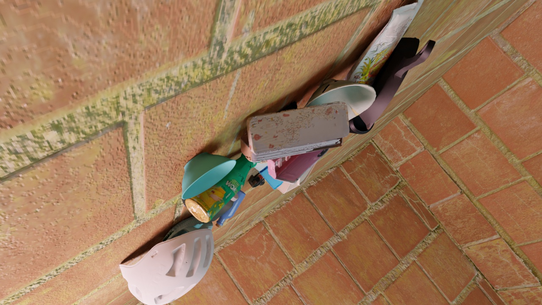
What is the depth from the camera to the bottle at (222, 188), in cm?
84.9
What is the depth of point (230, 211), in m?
1.178
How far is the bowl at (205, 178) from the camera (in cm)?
73.4
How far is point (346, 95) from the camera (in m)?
0.804
